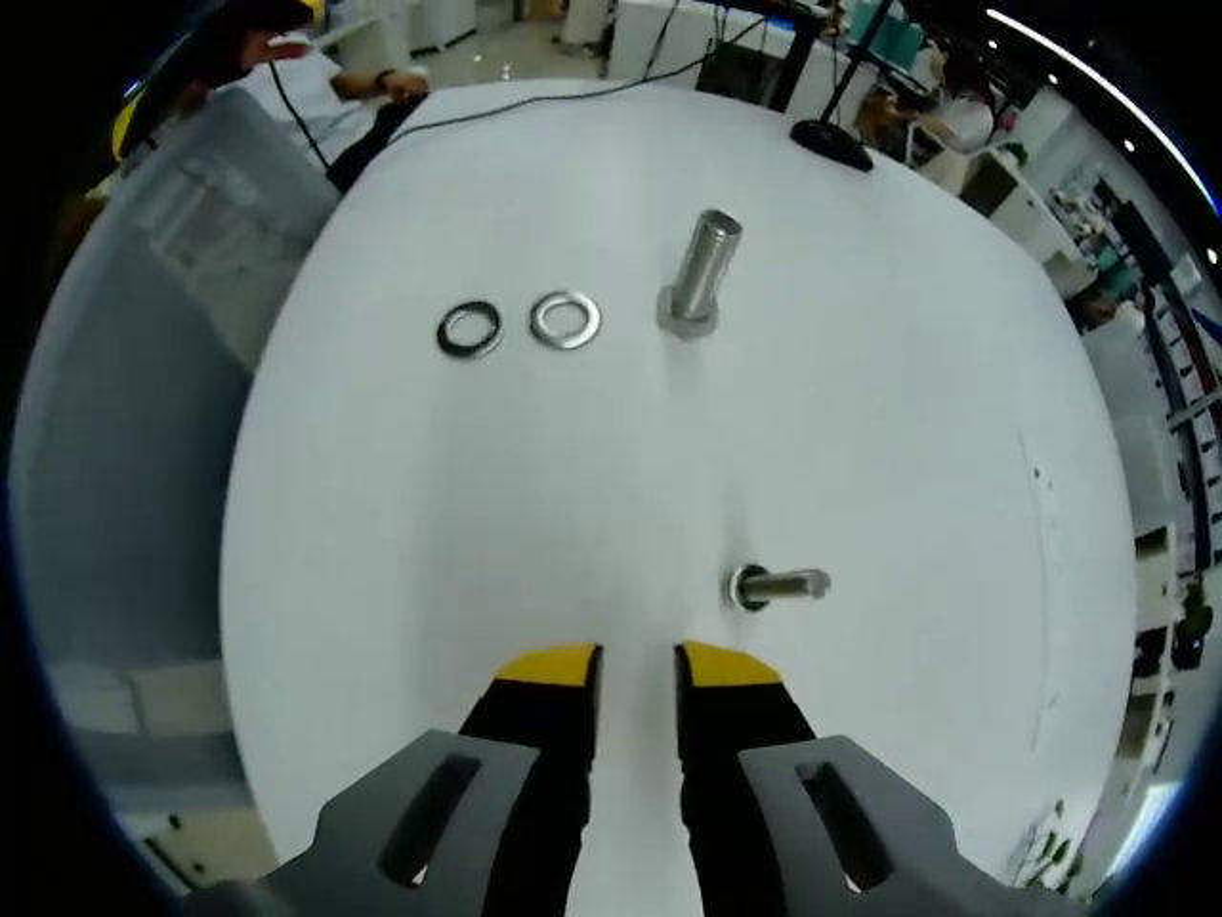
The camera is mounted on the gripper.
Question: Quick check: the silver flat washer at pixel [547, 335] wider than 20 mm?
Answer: Yes.

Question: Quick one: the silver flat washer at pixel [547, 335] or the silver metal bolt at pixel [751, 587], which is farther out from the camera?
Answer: The silver flat washer.

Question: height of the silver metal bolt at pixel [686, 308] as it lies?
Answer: 65 mm.

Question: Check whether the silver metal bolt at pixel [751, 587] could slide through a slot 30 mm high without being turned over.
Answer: No.

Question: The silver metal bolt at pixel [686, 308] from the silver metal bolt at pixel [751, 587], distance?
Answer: 128 mm.

